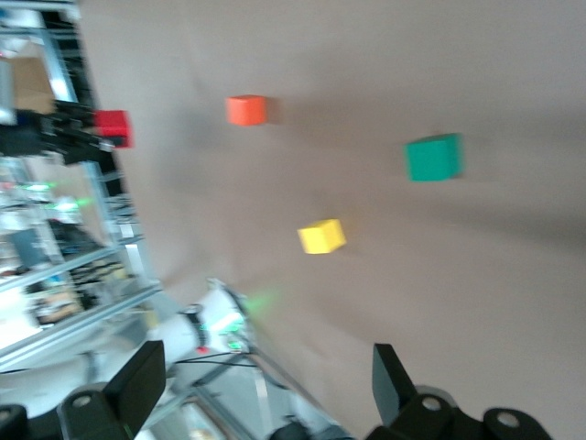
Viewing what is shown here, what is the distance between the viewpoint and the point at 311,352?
87.1cm

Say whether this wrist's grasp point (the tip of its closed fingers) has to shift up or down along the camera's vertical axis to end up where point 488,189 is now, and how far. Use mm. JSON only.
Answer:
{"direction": "up", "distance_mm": 100}

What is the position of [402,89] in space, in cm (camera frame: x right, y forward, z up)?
(14.4, 47.6, 17.8)

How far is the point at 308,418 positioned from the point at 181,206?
0.761m

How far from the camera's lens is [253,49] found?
2.165 ft

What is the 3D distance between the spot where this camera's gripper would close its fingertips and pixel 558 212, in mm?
387

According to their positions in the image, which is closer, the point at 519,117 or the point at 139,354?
the point at 139,354

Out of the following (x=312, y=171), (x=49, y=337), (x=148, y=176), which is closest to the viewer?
(x=312, y=171)

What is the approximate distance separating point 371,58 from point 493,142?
202 millimetres

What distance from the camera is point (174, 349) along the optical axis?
963 millimetres

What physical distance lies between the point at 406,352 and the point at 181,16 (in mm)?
848

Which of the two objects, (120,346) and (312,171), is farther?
(120,346)

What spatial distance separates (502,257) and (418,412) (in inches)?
16.67

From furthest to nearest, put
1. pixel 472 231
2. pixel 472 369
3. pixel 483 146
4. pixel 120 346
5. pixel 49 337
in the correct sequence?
1. pixel 49 337
2. pixel 120 346
3. pixel 472 369
4. pixel 472 231
5. pixel 483 146

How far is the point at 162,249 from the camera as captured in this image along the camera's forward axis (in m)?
1.444

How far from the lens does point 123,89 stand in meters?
1.180

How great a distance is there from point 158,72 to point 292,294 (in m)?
0.695

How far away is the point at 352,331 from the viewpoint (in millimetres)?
729

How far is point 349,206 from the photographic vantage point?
61.9cm

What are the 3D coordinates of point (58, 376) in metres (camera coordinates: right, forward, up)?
(-0.554, 0.818, -0.361)

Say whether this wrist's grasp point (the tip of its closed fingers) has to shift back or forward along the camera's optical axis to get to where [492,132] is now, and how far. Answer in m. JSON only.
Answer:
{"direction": "forward", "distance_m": 0.250}

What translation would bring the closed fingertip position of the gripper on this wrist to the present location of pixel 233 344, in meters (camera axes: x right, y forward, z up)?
(-0.176, 0.910, -0.313)

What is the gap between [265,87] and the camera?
26.34 inches

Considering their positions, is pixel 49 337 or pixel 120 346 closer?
pixel 120 346

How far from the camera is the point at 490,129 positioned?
16.33 inches

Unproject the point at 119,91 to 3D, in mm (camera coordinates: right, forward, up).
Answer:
(-604, 1206, 447)

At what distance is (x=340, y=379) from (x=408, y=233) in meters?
0.450
